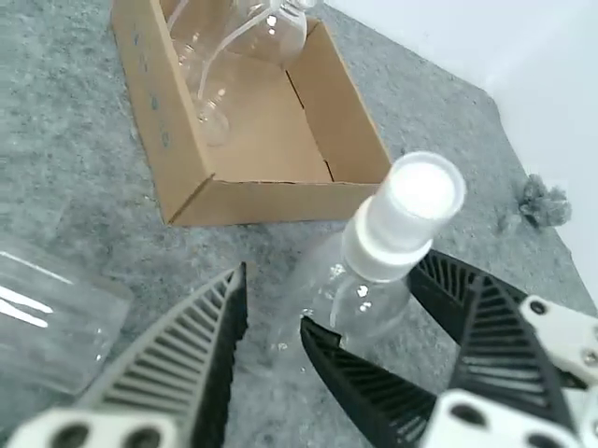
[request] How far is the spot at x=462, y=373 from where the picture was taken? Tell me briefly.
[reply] Around 8.7 cm.
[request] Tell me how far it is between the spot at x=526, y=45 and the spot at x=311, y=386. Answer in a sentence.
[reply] It's about 75.2 cm.
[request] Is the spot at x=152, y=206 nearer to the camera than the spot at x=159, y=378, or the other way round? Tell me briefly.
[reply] The spot at x=159, y=378, by the look of it.
